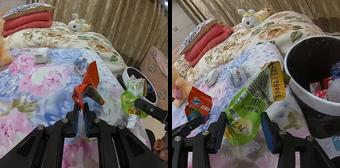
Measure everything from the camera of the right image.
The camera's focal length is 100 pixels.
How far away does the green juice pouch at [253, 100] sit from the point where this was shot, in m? 0.117 m
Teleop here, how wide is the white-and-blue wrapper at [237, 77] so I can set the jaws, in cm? 5.2 cm
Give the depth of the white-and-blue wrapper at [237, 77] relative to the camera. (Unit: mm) 263 mm
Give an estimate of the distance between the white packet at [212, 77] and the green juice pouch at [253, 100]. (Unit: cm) 30.8 cm
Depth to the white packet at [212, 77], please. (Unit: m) 0.384 m
